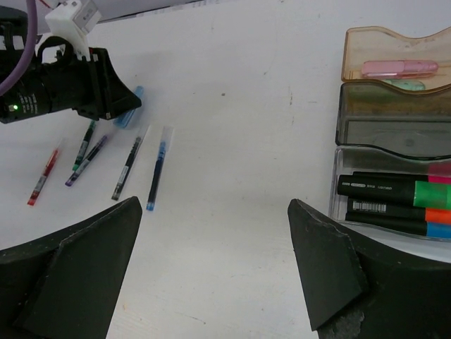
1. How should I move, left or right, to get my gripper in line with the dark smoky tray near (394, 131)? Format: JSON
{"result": "right"}
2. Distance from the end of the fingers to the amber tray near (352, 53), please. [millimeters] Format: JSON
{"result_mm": 318}
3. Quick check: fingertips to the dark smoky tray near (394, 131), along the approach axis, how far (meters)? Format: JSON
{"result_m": 0.172}
